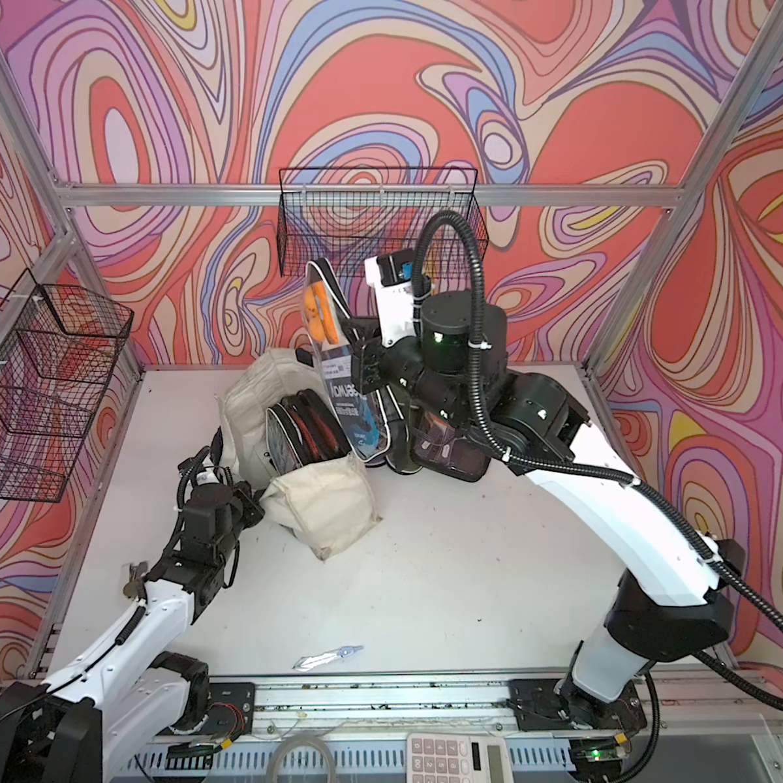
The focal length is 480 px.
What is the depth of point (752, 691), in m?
0.431
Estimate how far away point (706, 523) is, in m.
0.888
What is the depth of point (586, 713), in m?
0.648
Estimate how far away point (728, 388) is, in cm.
82.1
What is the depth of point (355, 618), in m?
0.842
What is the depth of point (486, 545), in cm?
92.8
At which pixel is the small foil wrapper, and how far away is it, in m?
(308, 661), 0.792 m
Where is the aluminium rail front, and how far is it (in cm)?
(496, 698), 77.7 cm
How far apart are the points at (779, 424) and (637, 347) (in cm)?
40.1
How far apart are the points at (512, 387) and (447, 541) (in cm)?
54.9
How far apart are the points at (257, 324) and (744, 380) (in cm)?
96.7
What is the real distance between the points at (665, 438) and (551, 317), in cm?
37.3
